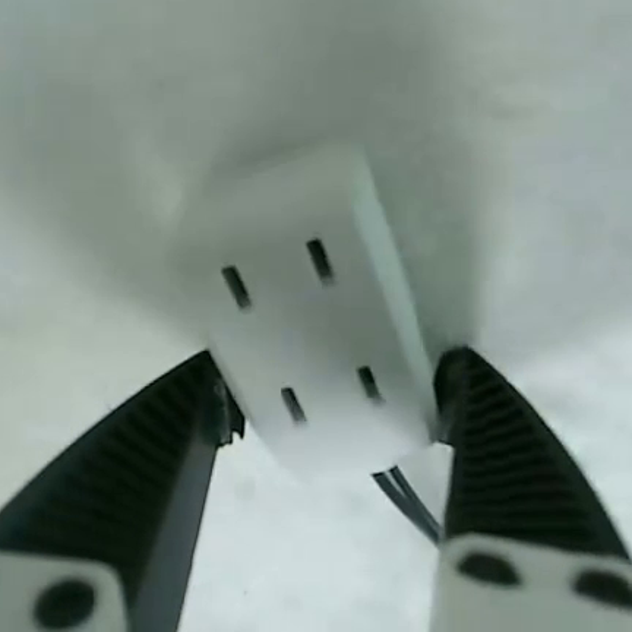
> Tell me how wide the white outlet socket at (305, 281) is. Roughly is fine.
Probably around 3 centimeters.
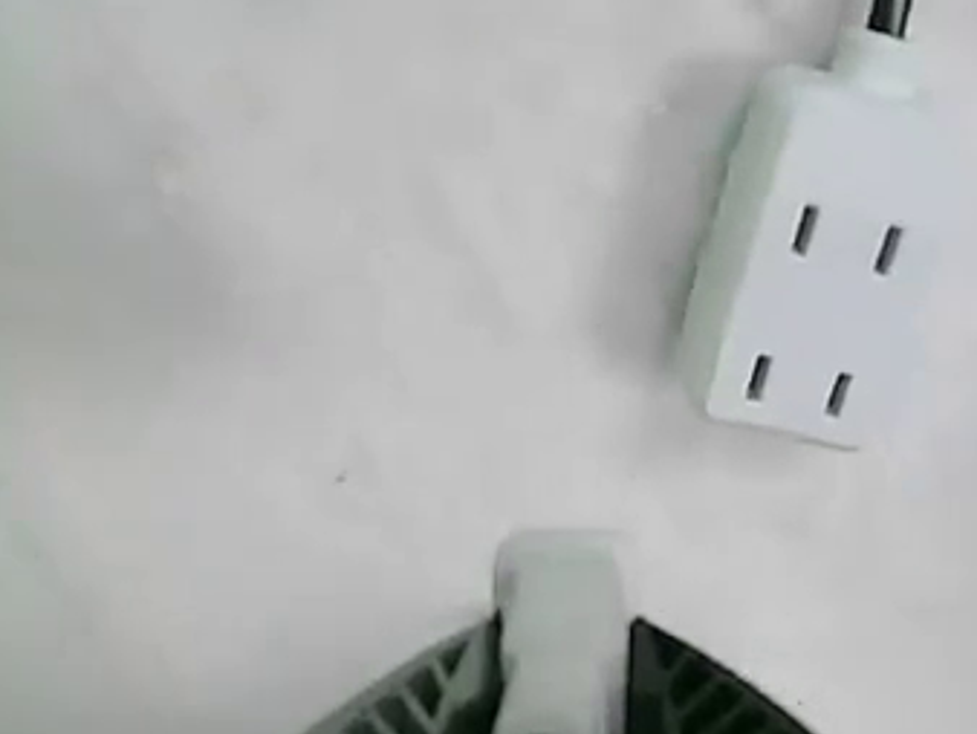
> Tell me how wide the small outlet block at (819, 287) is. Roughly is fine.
Probably around 3 centimeters.
